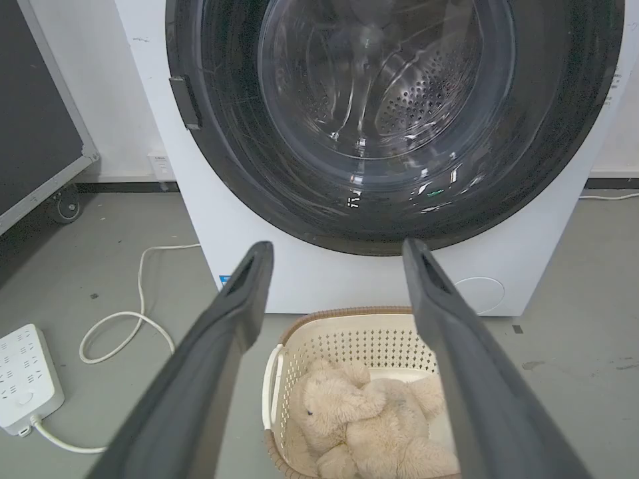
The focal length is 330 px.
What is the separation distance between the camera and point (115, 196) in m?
1.240

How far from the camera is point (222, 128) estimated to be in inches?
16.52

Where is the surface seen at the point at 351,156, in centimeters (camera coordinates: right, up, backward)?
(4.9, 12.6, -49.3)

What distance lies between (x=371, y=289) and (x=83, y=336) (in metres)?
0.638

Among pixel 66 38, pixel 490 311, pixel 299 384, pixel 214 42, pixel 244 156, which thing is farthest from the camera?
pixel 66 38

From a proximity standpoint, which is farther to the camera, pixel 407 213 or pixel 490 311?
pixel 490 311

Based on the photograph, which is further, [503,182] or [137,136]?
[137,136]

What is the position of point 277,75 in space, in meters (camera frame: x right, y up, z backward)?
(-0.055, 0.212, -0.420)

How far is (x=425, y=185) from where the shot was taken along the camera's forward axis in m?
0.451

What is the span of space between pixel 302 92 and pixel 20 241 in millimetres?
1127

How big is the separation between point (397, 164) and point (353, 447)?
1.315 feet

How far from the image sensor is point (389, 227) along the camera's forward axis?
0.466 m

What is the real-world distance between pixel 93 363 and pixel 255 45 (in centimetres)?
68.1

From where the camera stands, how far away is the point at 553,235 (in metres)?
0.492

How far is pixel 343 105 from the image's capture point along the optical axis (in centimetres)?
45.5

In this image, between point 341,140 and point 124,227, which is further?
point 124,227

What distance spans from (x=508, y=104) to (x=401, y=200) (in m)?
0.180

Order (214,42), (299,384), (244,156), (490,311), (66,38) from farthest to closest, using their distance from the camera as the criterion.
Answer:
(66,38), (490,311), (299,384), (244,156), (214,42)

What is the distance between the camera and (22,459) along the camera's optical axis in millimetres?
553

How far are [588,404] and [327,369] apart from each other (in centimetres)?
45.4

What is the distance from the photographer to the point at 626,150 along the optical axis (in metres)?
0.903

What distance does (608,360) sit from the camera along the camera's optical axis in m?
0.567

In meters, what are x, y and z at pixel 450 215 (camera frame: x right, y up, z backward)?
(0.182, 0.033, -0.440)
